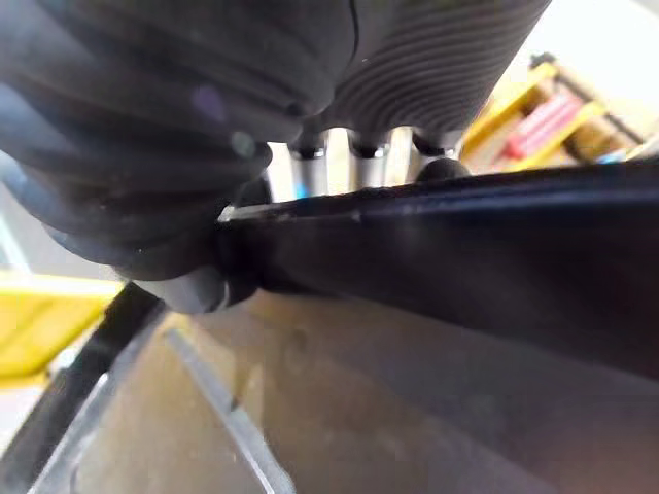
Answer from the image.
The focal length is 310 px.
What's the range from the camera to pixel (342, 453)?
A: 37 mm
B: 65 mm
B
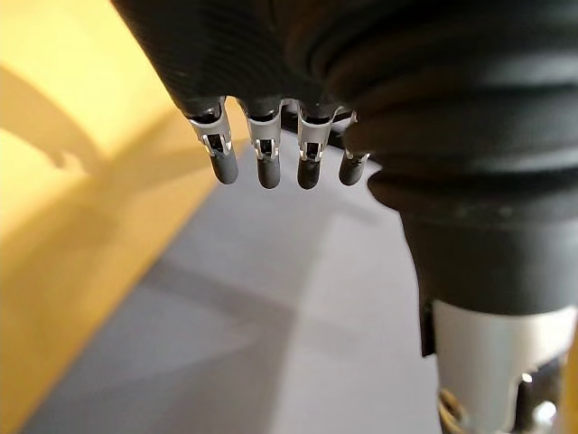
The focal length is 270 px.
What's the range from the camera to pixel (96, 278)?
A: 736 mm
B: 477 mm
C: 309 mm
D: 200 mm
D
